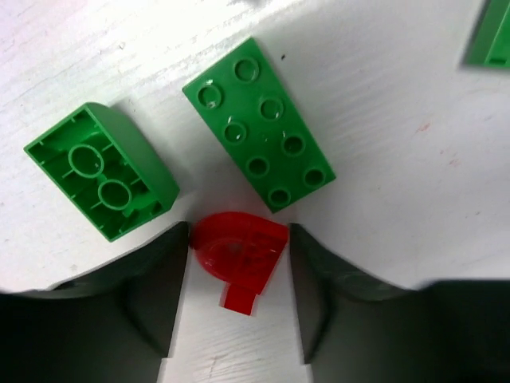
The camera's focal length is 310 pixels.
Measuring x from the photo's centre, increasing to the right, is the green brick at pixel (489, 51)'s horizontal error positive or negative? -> positive
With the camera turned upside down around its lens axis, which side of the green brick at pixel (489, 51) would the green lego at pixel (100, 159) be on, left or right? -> right
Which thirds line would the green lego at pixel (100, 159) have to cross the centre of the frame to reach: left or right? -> right
